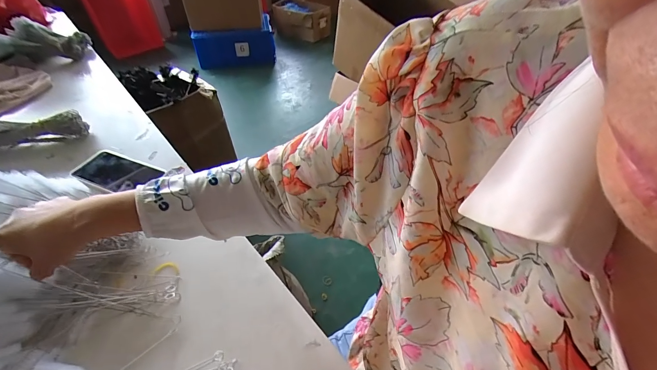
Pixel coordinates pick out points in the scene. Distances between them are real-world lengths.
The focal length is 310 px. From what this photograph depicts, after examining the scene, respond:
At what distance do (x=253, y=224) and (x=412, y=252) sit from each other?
0.695ft

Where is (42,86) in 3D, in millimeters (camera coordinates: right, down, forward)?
(-707, -244, 775)

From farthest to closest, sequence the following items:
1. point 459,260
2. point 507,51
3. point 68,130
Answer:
point 68,130
point 459,260
point 507,51

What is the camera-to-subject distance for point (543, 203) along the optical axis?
130 mm

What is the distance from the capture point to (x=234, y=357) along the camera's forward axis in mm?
355

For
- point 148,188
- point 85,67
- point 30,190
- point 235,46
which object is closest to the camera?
point 148,188

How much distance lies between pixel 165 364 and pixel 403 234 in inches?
12.66

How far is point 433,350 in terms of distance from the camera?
205 millimetres

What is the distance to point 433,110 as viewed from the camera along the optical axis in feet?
0.588

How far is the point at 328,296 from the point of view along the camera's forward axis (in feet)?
3.859

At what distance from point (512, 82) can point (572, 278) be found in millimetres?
98

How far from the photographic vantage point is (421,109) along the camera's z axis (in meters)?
0.183

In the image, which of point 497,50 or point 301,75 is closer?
point 497,50

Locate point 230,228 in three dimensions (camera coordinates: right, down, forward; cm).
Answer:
(-11.2, 5.0, 35.8)

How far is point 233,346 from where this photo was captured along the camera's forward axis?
1.193 feet

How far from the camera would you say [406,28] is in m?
0.198

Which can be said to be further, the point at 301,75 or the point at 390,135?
the point at 301,75

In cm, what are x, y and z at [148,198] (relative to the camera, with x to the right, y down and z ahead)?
(-18.6, 1.4, 32.3)

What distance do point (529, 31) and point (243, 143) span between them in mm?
1699

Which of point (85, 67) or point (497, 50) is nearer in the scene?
point (497, 50)

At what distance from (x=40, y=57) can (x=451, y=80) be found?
1117mm

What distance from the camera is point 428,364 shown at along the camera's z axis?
0.206m

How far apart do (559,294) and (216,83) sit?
2.184m
